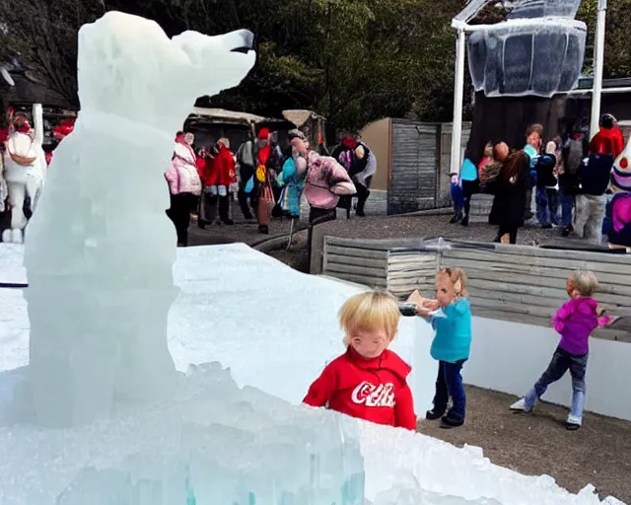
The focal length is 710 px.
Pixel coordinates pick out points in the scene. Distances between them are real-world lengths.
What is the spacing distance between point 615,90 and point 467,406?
8032 mm

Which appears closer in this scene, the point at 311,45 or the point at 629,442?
the point at 629,442

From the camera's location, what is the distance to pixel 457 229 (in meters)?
9.81

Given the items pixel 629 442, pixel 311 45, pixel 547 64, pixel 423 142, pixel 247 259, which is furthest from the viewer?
pixel 311 45

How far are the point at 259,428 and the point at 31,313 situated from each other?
87 cm

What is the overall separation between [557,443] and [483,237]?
465 cm

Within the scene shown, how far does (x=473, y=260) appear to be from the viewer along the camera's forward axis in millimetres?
6121

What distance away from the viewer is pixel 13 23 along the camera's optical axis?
1596 cm

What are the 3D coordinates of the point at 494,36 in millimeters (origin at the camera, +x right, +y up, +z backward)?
(2636, 3188, -10422)

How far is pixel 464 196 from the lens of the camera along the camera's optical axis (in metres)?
10.2

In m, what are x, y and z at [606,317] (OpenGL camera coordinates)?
(2.00, -0.44, -4.85)

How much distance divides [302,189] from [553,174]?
3.46 metres

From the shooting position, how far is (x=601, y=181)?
845 centimetres

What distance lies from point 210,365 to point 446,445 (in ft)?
2.65

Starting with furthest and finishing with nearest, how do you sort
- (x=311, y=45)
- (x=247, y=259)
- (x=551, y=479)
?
(x=311, y=45) > (x=247, y=259) > (x=551, y=479)

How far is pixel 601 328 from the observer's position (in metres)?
5.45

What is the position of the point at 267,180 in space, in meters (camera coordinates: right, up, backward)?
(-0.77, 1.15, -11.36)

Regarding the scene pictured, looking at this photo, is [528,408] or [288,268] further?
[288,268]

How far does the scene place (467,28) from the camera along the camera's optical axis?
10773mm

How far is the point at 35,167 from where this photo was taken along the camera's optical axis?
7738 mm

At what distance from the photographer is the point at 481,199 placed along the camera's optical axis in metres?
11.6

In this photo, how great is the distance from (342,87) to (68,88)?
258 inches

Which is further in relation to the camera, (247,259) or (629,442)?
(247,259)
